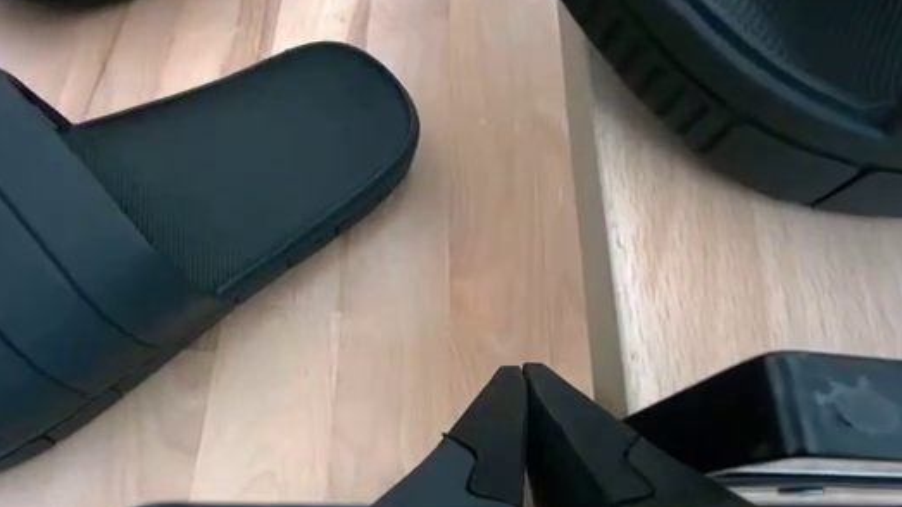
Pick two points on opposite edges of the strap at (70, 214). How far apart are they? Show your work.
Real size ~ 2.3 cm
Opposite edges: (39, 242), (102, 188)
Apparent size = sqrt((102 - 39)**2 + (242 - 188)**2) = 83 px
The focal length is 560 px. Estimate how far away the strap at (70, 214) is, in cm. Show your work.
Depth = focal length * real size / apparent size = 560 * 2.3 / 83 = 15.5 cm
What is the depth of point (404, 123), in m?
0.243
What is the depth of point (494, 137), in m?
0.289
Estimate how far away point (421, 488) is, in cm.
6.0
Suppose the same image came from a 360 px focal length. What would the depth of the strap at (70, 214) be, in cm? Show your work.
Depth = focal length * real size / apparent size = 360 * 2.3 / 83 = 10.0 cm
